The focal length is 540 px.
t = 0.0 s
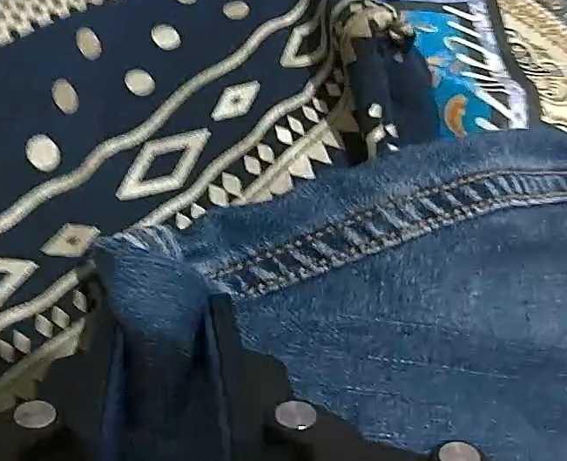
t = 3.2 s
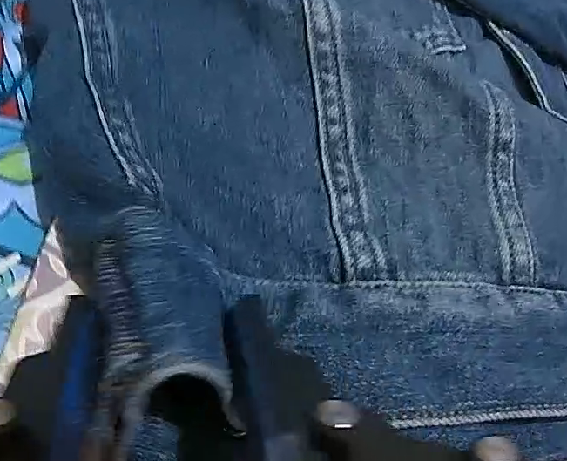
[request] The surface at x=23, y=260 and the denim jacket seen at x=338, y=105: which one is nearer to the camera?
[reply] surface at x=23, y=260
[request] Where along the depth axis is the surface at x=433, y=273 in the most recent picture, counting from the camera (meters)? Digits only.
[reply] 0.143
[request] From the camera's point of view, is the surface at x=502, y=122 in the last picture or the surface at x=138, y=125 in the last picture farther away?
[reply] surface at x=502, y=122 in the last picture
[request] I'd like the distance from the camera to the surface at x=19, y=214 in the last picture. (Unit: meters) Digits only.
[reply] 0.154
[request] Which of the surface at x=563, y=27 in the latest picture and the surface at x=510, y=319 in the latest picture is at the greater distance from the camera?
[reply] surface at x=563, y=27 in the latest picture
